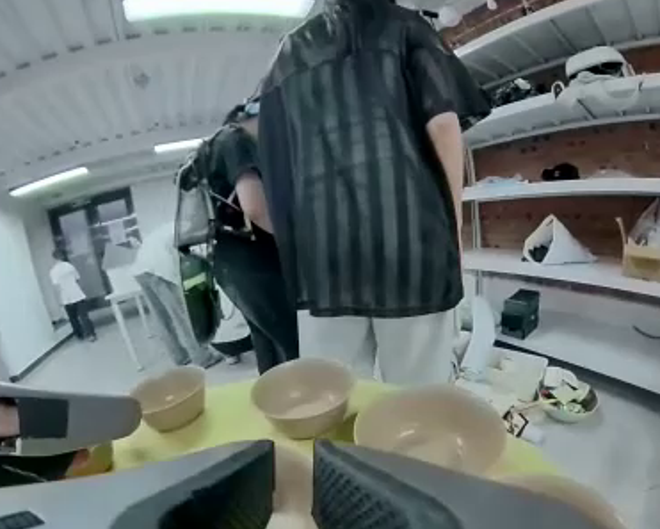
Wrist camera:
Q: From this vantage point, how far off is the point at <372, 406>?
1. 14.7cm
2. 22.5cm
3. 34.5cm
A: 2.
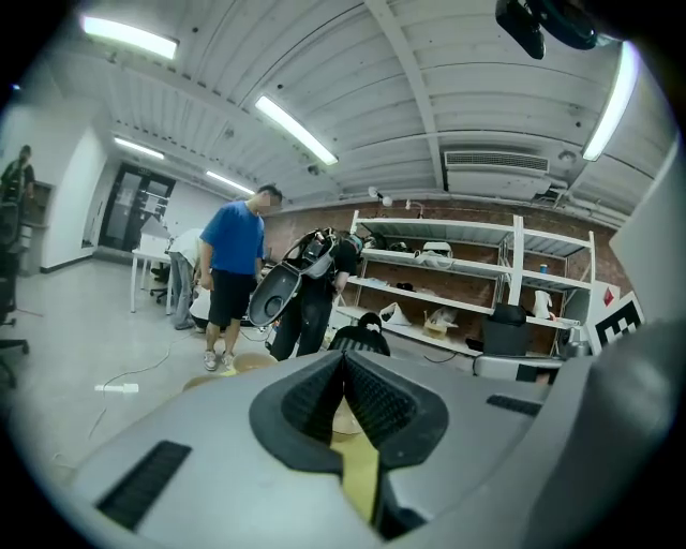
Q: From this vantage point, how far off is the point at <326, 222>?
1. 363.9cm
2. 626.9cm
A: 1.
